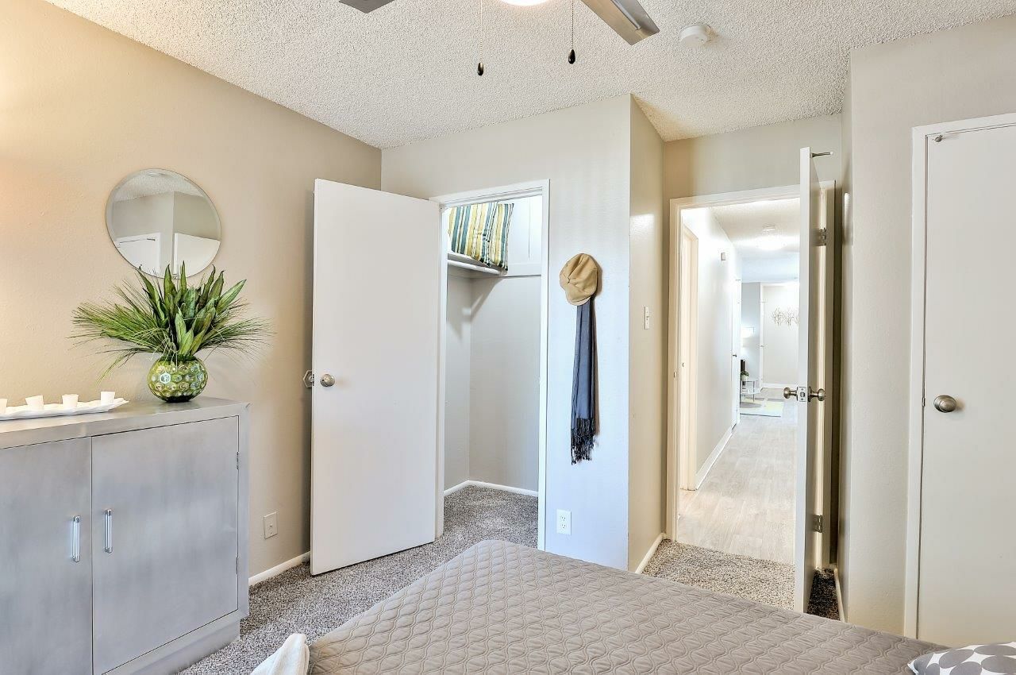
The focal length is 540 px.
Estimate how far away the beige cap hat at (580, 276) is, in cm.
268.8
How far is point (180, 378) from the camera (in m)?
2.03
